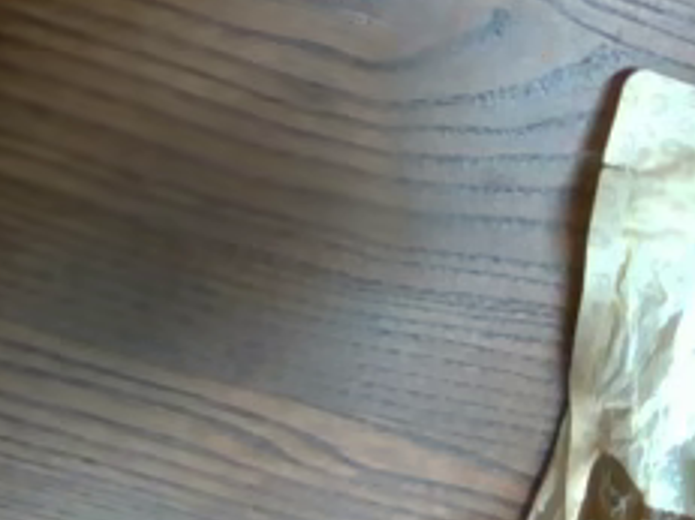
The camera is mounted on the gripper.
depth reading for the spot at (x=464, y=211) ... 0.267 m
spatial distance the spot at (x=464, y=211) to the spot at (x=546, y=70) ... 0.044 m
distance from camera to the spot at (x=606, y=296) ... 0.260 m
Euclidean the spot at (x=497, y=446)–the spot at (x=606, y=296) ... 0.057 m
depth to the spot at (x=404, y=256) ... 0.270 m
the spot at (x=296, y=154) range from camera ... 0.262 m
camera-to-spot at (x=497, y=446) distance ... 0.285 m
